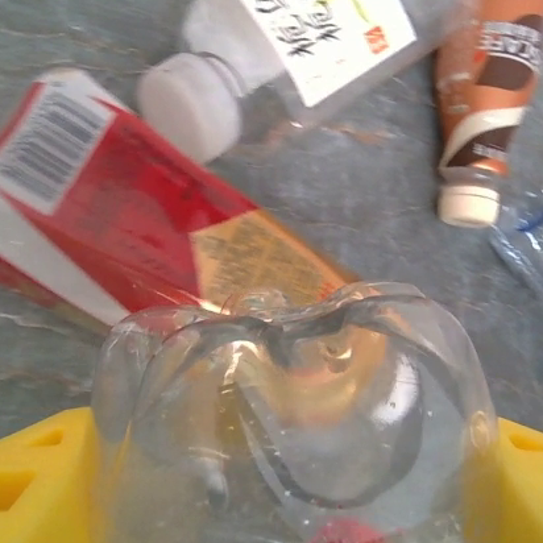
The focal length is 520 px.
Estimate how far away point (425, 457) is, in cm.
7.2
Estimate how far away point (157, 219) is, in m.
0.145
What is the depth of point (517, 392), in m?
0.333
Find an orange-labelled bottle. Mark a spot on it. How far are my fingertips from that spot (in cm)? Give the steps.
Where the fingertips would meet: at (284, 444), depth ≈ 9.4 cm
Orange-labelled bottle: at (501, 61), depth ≈ 28.6 cm
Ahead = object depth − fingertip depth = 28.6 − 9.4 = 19.2 cm
Right of the fingertips ≈ 12.3 cm
Down from the fingertips ≈ -14.1 cm
Total distance = √(ahead² + right² + down²) = √(19.2² + 12.3² + (-14.1)²) = 26.8 cm
